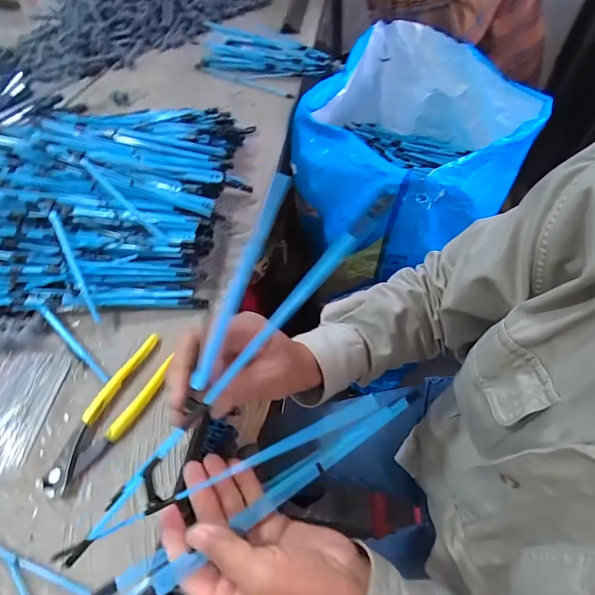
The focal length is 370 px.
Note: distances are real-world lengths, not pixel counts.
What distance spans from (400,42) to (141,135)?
1.754 feet

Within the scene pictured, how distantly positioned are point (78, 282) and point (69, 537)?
0.257 meters

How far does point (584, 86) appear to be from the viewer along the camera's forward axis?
114.1 cm

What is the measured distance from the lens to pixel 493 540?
29.1 centimetres

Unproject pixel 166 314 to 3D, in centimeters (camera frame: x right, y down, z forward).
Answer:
(-15.4, 2.1, 43.2)

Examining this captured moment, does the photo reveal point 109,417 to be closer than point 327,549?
No

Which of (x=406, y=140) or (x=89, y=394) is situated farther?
(x=406, y=140)

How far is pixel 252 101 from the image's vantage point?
0.677 metres

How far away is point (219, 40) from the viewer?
70.6cm

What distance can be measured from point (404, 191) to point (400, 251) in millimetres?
166

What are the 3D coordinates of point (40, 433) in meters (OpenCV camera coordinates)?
(-0.256, 0.136, 0.365)

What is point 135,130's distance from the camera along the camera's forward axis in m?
0.491

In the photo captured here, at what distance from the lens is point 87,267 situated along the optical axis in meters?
0.429

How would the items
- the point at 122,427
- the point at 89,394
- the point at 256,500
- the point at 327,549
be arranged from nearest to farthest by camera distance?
1. the point at 327,549
2. the point at 256,500
3. the point at 122,427
4. the point at 89,394

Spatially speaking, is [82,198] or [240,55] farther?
[240,55]

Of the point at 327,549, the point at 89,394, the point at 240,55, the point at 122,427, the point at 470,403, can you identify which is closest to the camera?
the point at 327,549

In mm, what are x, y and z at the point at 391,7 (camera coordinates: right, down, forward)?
(193, -595, 752)

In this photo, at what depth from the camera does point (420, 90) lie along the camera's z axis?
2.373 feet

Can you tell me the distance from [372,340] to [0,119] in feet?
2.351

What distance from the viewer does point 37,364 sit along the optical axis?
1.332 ft

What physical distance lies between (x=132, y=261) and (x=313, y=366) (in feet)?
0.876

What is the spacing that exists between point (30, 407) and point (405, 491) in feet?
1.646

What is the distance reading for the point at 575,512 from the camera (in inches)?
8.01
